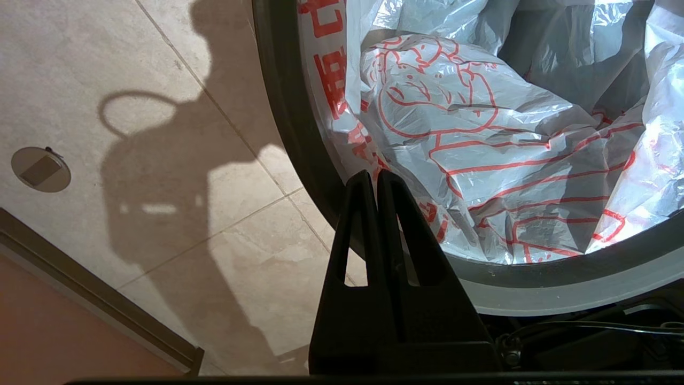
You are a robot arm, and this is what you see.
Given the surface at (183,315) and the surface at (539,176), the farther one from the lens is the surface at (183,315).
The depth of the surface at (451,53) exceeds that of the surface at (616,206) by 6.6 centimeters.
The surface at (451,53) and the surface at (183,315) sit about 55.2 centimeters from each other.
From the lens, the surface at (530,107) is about 20.6 centimeters away.
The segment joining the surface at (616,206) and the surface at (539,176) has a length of 4.2 centimeters.
